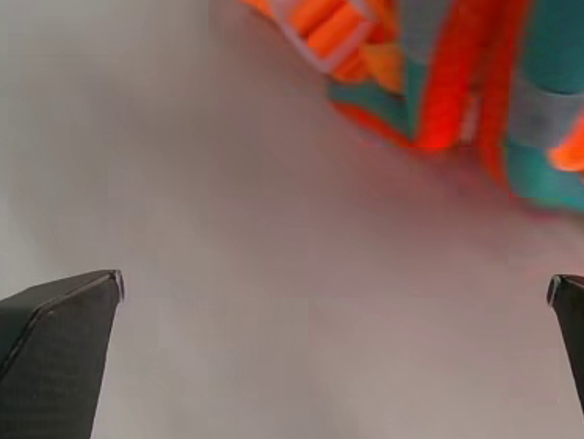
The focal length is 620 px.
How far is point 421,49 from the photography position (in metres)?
0.15

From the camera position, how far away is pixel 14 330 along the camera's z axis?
6.8cm

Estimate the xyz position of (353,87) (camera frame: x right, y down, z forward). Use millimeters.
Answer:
(20, -43, 207)

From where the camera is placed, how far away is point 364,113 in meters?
0.20

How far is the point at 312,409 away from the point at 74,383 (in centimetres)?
8.3

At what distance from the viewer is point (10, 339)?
67 millimetres

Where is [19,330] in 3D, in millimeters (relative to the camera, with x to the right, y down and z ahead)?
(-30, 12, 68)

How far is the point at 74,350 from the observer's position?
3.18 inches

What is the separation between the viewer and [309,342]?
0.535 ft

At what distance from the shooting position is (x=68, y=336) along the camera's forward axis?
0.08 m

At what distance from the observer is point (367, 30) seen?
20.3 cm

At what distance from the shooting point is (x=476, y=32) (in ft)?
0.44

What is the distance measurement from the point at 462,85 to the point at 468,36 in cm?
1.8

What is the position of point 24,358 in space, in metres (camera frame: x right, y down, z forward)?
(-0.029, 0.015, 0.066)

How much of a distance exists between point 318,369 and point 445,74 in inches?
3.15
